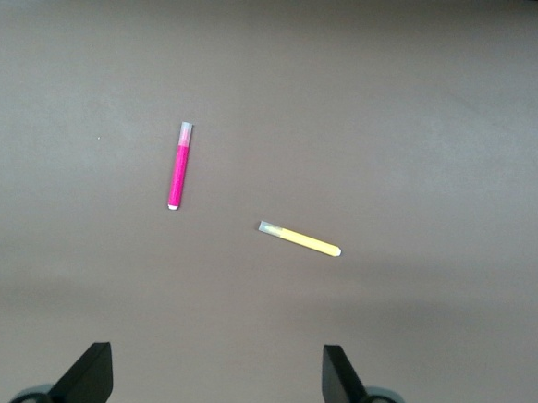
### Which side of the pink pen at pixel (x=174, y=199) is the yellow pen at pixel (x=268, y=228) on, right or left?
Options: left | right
right

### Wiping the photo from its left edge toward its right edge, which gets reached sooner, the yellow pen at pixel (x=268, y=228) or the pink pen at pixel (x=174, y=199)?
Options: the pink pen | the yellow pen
the pink pen

